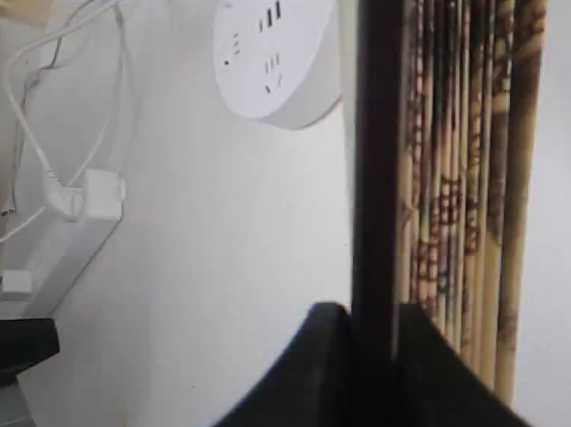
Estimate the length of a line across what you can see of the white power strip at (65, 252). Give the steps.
True size ≈ 5.3 cm
Endpoints: (43, 236), (85, 267)
Size in the image = sqrt((85 - 43)^2 + (267 - 236)^2) = 52 px
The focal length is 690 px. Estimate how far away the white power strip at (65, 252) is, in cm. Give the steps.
Depth = focal length * true size / size in the image = 690 * 5.3 / 52 = 70.3 cm
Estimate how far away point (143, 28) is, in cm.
67.0
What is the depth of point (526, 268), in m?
0.281
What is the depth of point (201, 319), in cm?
50.2
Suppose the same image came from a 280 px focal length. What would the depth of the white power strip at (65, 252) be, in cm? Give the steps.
Depth = focal length * true size / size in the image = 280 * 5.3 / 52 = 28.5 cm
